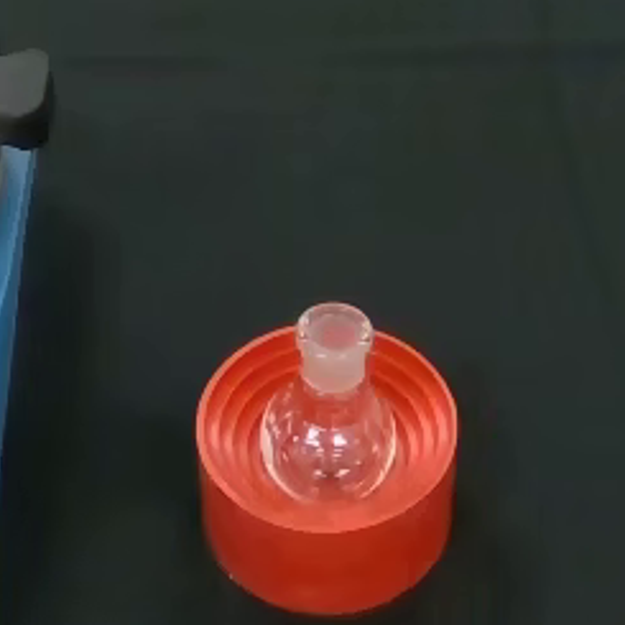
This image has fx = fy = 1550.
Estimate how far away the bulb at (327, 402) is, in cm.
55.9
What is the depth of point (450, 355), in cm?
64.6
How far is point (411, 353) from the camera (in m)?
0.58
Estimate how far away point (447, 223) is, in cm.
70.6
